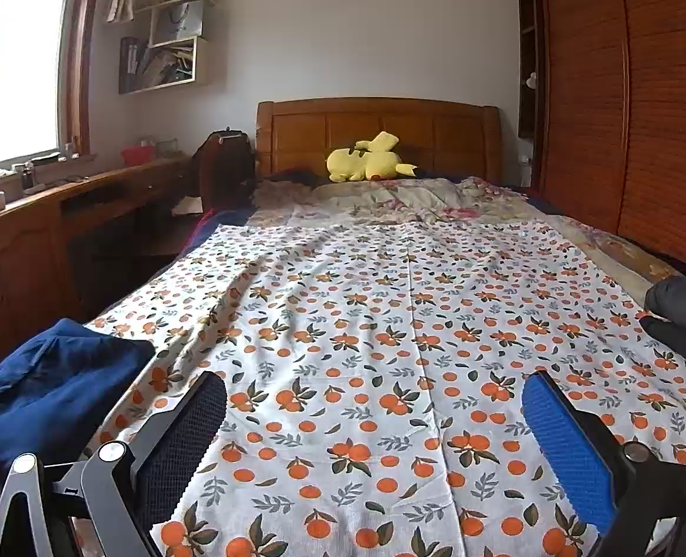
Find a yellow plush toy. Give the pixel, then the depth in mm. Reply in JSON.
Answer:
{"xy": [369, 162], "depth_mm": 1876}

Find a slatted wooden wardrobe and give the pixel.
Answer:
(670, 112)

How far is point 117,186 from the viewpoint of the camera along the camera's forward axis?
55.28 inches

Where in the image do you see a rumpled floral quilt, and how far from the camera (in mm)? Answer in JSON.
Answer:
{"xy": [406, 198], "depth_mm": 1687}

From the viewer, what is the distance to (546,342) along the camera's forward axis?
0.554 m

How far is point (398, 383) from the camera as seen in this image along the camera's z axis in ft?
1.633

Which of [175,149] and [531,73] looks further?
[175,149]

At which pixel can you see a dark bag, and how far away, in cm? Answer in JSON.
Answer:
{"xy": [223, 164], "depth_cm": 147.7}

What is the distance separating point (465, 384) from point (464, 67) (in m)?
2.143

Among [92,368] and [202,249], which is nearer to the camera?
[92,368]

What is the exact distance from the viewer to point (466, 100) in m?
1.997

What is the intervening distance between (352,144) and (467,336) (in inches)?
66.13

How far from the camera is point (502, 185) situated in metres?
2.137

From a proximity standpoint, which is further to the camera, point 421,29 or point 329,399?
point 421,29

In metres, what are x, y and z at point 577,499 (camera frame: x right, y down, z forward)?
(0.058, 0.057, 0.065)

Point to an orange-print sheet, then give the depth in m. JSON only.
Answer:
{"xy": [388, 347], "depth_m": 0.586}

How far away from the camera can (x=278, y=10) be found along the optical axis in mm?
1801

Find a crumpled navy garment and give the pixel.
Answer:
(48, 394)

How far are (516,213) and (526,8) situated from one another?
1514 mm

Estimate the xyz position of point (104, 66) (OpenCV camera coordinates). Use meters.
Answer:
(-1.463, -1.240, 1.537)

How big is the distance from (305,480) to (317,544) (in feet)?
0.282

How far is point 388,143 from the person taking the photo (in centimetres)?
188.8
